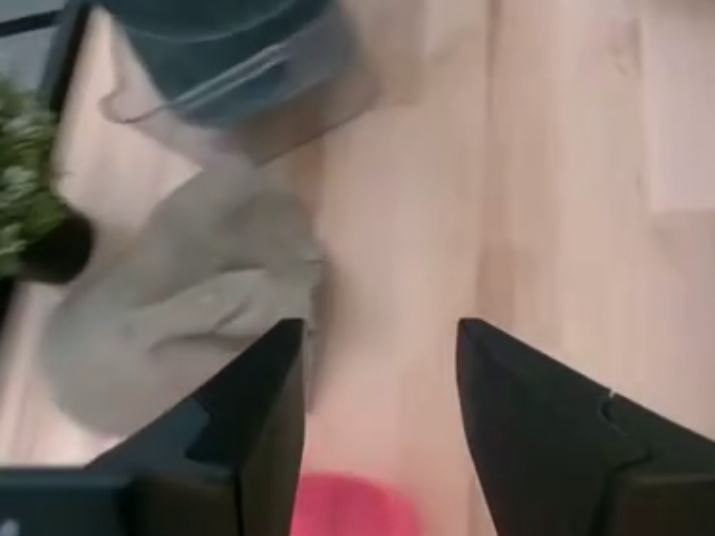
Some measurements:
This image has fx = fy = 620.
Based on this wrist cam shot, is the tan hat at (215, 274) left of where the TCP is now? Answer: yes
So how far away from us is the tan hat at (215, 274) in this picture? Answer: 15.4 inches
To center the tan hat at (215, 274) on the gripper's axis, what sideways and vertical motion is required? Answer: left by 3.3 inches; down by 3.8 inches
